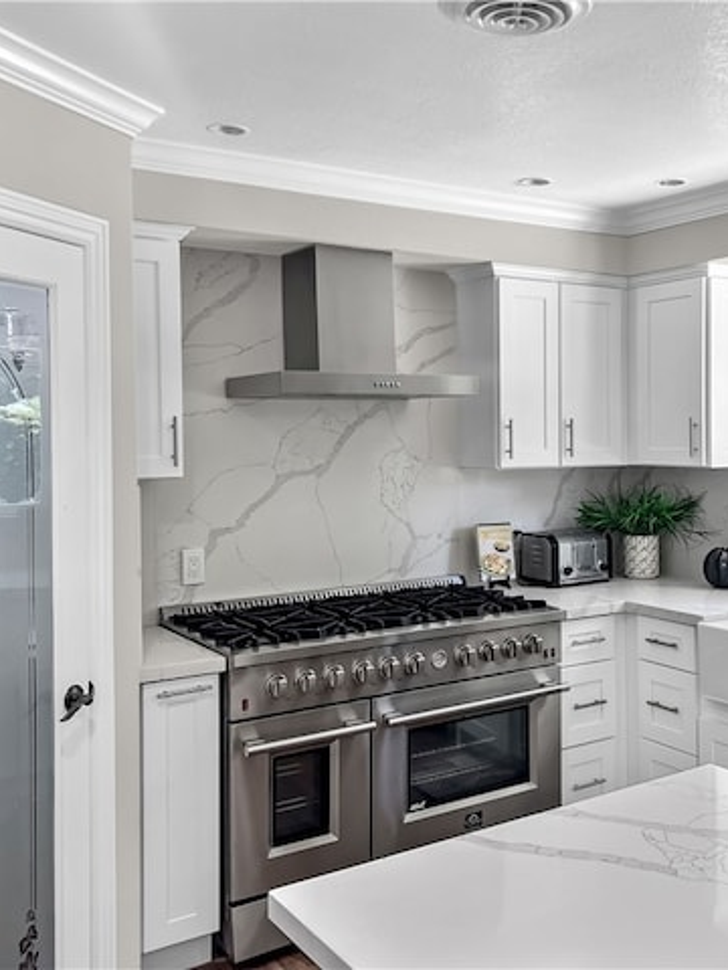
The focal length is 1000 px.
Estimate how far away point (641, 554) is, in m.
4.398
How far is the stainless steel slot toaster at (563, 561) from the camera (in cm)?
422.3
